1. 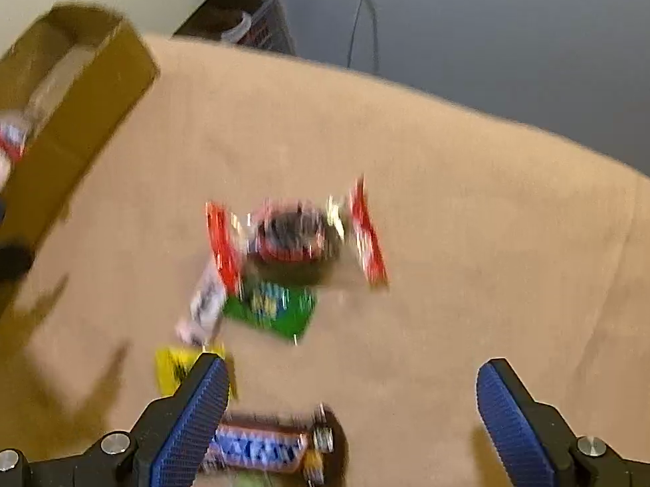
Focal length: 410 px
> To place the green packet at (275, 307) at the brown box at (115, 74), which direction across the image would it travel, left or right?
Left.
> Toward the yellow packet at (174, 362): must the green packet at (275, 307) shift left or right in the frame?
Left.
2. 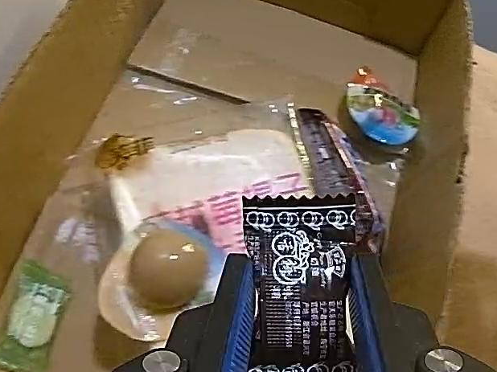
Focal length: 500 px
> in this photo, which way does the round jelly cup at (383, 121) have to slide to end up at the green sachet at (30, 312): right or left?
Left.
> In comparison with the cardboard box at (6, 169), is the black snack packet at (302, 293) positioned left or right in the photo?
Right.
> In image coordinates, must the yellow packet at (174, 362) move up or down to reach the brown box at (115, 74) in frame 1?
Up.
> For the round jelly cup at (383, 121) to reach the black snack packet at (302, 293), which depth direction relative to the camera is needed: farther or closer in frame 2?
Closer.
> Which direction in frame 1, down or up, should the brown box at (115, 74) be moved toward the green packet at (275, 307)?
Down.
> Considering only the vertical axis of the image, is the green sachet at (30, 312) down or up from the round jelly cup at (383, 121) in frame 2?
Down.
